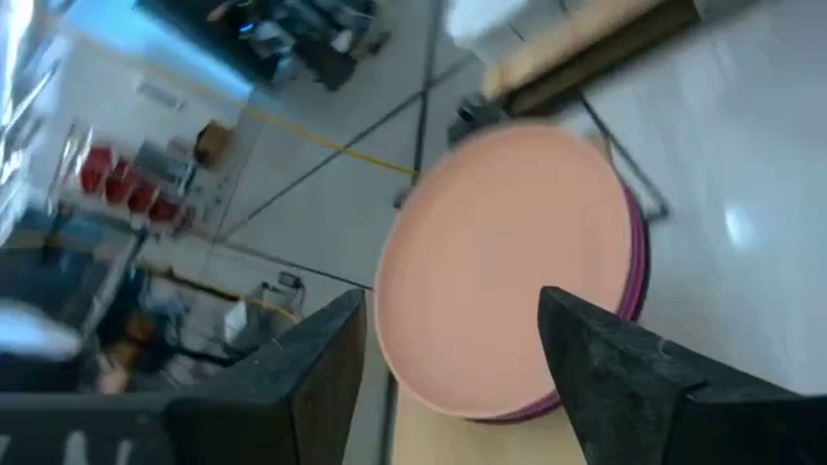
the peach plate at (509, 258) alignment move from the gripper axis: right 5 centimetres; down 5 centimetres
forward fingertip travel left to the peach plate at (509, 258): 15 centimetres
